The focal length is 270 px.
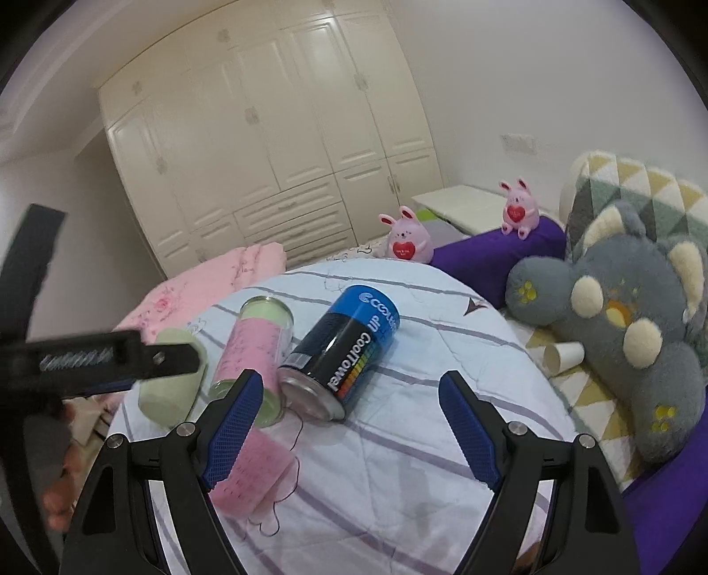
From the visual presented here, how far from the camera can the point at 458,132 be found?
1356 mm

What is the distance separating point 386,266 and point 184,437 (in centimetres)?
36.0

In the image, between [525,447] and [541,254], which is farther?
[541,254]

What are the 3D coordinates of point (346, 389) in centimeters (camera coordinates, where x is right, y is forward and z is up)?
(-0.3, 19.3, -6.3)

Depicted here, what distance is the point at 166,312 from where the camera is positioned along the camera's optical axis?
1023 mm

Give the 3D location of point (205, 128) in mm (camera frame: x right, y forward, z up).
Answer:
(-1040, 1466, 1264)

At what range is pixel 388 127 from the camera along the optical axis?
65.67 inches

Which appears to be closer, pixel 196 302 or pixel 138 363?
pixel 138 363

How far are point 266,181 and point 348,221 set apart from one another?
686 millimetres

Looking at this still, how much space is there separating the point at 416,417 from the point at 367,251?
4.560 feet

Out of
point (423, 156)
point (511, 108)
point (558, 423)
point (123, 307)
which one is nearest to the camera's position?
point (558, 423)

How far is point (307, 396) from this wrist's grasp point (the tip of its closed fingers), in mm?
79

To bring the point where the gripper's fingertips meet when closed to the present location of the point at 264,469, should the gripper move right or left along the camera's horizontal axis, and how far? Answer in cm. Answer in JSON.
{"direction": "left", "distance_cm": 5.7}

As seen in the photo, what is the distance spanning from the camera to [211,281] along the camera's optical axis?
46.66 inches

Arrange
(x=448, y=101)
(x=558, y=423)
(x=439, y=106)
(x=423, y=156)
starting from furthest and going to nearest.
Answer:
(x=423, y=156) → (x=439, y=106) → (x=448, y=101) → (x=558, y=423)

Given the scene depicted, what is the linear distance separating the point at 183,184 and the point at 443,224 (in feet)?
6.000

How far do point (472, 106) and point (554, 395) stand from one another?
154.2cm

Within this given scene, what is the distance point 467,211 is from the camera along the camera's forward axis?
3.799 feet

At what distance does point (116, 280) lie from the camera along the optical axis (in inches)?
86.65

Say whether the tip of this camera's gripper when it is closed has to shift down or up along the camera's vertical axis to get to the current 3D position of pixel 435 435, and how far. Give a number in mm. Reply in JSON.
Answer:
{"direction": "down", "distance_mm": 57}

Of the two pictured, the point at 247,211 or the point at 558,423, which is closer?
the point at 558,423

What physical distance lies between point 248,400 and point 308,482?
4.54 inches

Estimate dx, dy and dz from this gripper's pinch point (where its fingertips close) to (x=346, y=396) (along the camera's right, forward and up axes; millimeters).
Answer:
(-3, 65, -32)

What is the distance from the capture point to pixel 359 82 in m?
1.460

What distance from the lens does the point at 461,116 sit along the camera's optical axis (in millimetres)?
1237

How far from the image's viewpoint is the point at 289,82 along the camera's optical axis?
1.403 metres

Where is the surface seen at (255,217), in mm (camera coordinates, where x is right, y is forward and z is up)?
(-705, 1880, 643)
